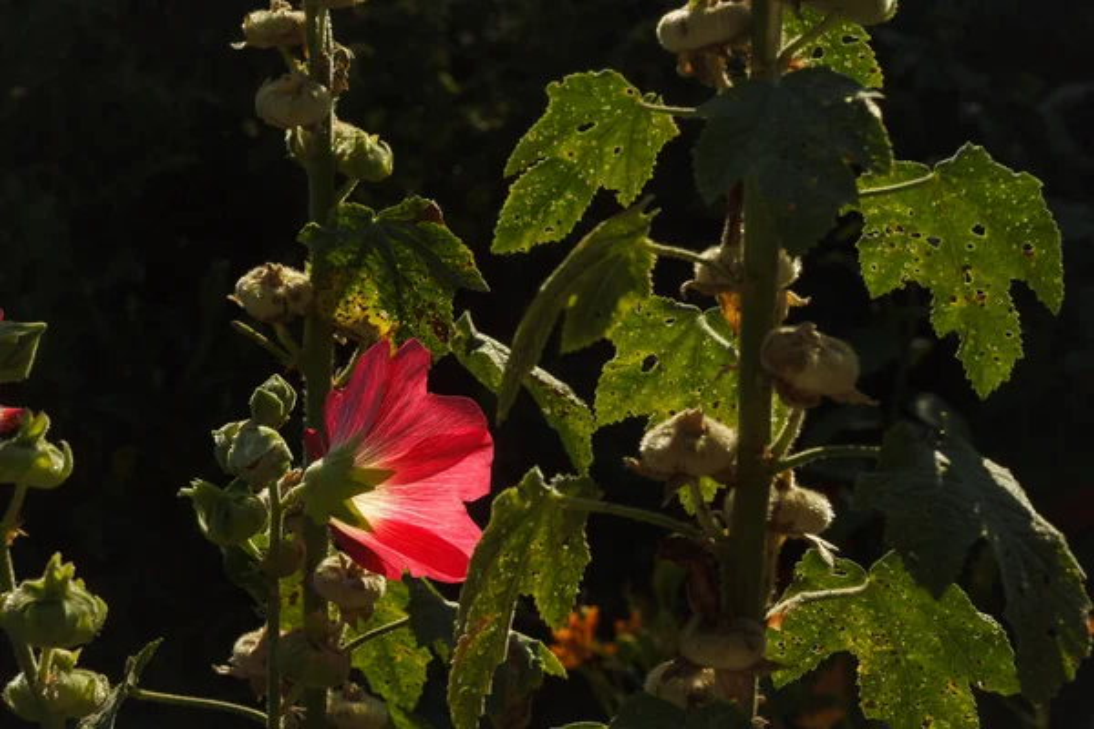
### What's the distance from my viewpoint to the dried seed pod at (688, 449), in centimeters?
about 94.9 centimeters

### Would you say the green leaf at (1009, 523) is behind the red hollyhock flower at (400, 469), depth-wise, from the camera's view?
no

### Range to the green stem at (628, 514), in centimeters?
about 98.3 centimeters

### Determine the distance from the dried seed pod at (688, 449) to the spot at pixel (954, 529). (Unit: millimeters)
about 94 millimeters

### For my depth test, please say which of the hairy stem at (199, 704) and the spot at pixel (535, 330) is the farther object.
the hairy stem at (199, 704)

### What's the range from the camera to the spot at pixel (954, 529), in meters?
about 0.913 meters

